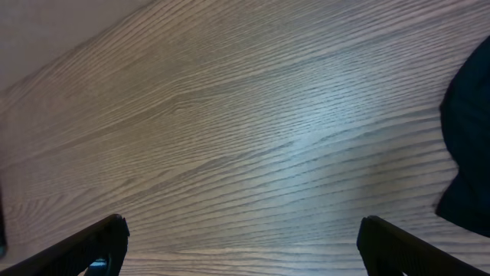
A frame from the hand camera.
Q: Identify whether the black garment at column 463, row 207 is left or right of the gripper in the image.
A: right
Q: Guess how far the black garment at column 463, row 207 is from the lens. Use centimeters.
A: 23.0
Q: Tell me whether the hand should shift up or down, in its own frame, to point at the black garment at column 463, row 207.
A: down
